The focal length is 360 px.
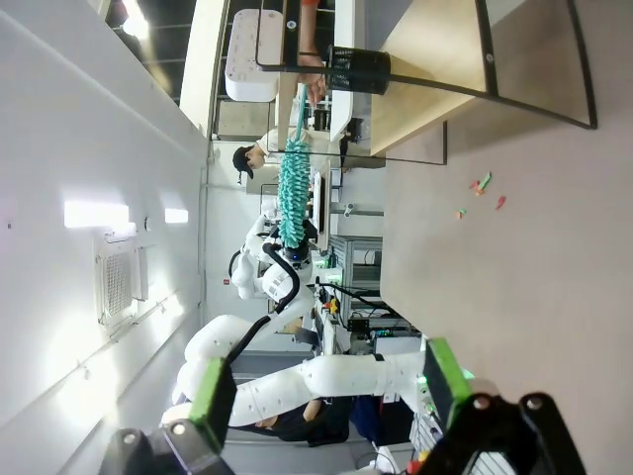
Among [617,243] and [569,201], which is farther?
[569,201]

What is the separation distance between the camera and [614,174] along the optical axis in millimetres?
284

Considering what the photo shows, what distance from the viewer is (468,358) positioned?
0.649 metres

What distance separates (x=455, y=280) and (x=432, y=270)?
6.05 inches

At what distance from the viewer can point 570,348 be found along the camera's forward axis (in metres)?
0.350

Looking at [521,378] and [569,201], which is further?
[521,378]

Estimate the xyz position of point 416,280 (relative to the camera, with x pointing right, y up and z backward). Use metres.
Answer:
(0.319, -0.094, -1.038)

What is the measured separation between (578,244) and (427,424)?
0.618m

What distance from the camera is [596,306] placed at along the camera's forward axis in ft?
1.018

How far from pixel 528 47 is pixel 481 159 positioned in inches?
10.72

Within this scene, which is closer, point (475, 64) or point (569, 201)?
point (475, 64)

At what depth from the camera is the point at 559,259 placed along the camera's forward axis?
1.301ft

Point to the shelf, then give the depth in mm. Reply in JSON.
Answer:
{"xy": [435, 69], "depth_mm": 410}

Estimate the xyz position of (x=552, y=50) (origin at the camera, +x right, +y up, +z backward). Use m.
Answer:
(0.346, 0.282, -0.372)

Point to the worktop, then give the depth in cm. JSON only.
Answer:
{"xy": [514, 257], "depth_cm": 52.0}

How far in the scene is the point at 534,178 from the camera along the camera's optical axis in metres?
0.467

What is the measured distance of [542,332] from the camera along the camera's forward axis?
419 mm

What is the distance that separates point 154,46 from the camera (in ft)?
14.545

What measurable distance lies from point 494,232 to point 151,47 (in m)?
5.538
